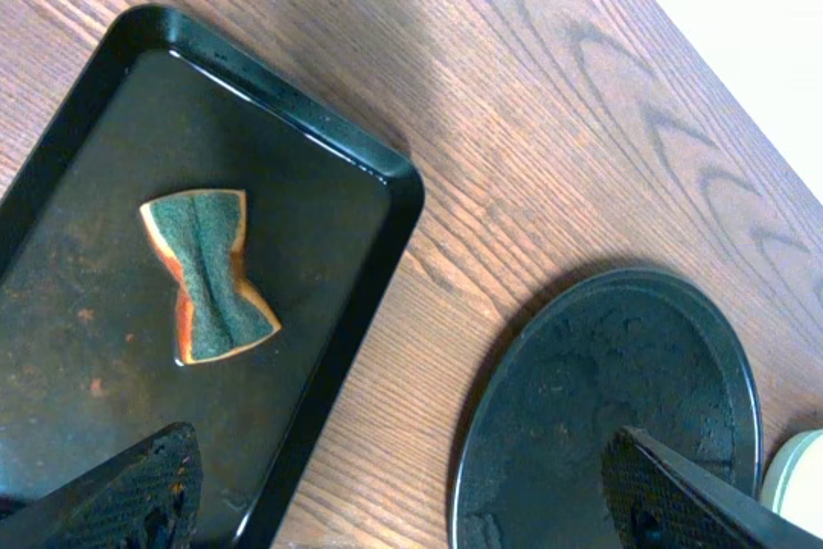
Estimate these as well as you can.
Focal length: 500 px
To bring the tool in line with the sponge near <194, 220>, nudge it left.
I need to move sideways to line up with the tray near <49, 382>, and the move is 18.3 cm left.
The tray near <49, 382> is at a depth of 25.5 cm.
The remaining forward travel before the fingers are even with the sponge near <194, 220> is 17.5 cm.
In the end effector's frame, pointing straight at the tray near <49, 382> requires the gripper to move down.
